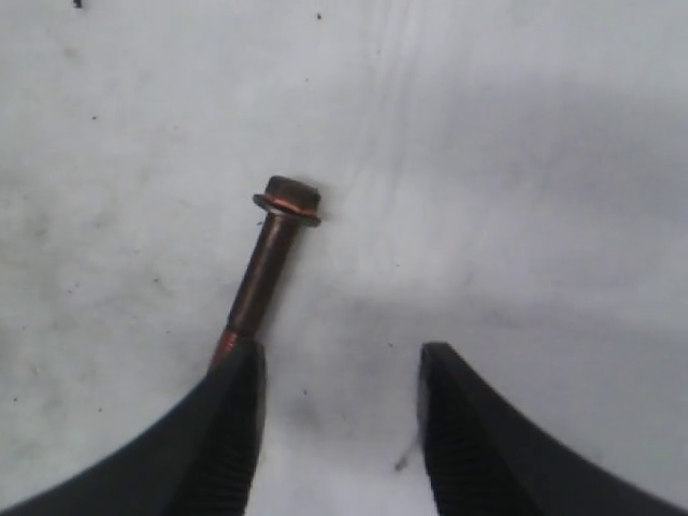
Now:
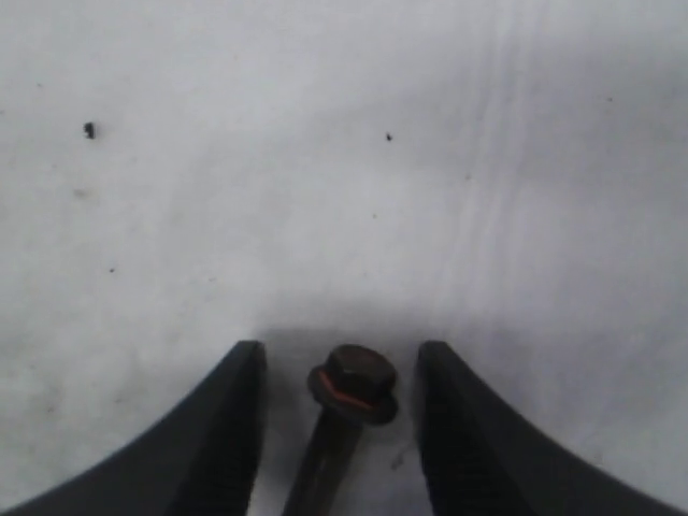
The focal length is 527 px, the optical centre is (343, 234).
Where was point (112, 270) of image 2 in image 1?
[94, 116]
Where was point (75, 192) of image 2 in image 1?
[65, 52]
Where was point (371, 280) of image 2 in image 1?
[303, 129]
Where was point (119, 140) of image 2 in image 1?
[103, 10]
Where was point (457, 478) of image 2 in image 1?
on the gripper
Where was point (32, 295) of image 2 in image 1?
[26, 135]
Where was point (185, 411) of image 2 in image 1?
on the gripper
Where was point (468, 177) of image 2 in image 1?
[379, 51]
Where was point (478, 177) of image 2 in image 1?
[387, 51]
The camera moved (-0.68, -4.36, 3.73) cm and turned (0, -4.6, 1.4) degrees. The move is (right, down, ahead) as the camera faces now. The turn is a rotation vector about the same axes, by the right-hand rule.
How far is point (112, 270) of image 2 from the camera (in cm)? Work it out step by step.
Same point in image 1: (94, 116)
Lens distortion: small
Corrected for the turn = (94, 116) rotated by (0, 4.6, -1.4) degrees = (141, 125)
Parallax in y = 125 − 270 = -145 px
Pixels from centre = 125 − 234 = -109 px
Depth = (focal length × move down − pixels from centre × move ahead) ÷ parallax = (527 × (-4.36) − (-109) × 3.73) ÷ (-145) = (-2297.72 − (-406.57)) ÷ (-145) = -1891.15 ÷ (-145) = 13.0 cm
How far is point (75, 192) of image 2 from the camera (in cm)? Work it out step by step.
Same point in image 1: (65, 52)
Lens distortion: small
Corrected for the turn = (65, 52) rotated by (0, 4.6, -1.4) degrees = (113, 65)
Parallax in y = 65 − 192 = -127 px
Pixels from centre = 65 − 234 = -169 px
Depth = (focal length × move down − pixels from centre × move ahead) ÷ parallax = (527 × (-4.36) − (-169) × 3.73) ÷ (-127) = (-2297.72 − (-630.37)) ÷ (-127) = -1667.35 ÷ (-127) = 13.1 cm
